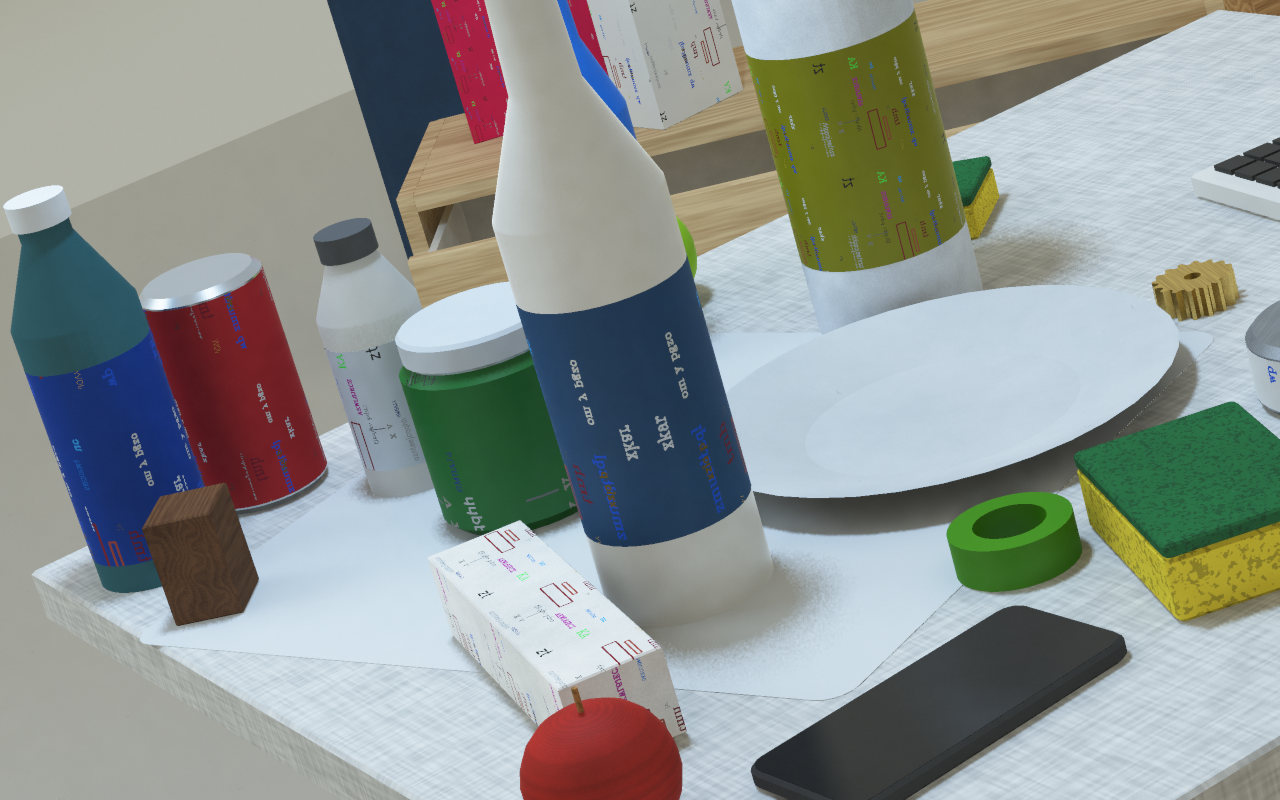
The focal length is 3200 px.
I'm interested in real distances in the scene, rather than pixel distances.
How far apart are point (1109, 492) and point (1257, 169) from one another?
416 millimetres

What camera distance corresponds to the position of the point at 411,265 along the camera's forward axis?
2872 millimetres

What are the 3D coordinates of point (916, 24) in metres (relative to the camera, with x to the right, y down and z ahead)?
(0.139, -0.189, 1.609)

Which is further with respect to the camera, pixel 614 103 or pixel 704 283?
pixel 704 283

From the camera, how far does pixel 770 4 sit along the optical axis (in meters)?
1.578

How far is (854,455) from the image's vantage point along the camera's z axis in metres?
1.497

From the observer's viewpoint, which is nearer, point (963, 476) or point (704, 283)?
point (963, 476)

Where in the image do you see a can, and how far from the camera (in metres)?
(234, 380), 1.622 metres

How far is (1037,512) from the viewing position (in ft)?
4.451

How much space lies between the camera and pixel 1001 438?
146.9cm

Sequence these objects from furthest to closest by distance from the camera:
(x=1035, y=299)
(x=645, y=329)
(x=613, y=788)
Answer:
1. (x=1035, y=299)
2. (x=645, y=329)
3. (x=613, y=788)

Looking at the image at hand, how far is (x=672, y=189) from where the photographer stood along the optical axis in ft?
10.135

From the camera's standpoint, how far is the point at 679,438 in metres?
1.358

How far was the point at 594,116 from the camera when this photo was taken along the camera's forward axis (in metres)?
1.328

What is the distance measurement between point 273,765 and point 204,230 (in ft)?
7.423

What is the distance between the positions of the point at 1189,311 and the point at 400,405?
391 millimetres

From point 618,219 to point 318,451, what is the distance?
38.9 centimetres

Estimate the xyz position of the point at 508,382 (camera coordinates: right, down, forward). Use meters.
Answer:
(-0.061, -0.008, 1.497)
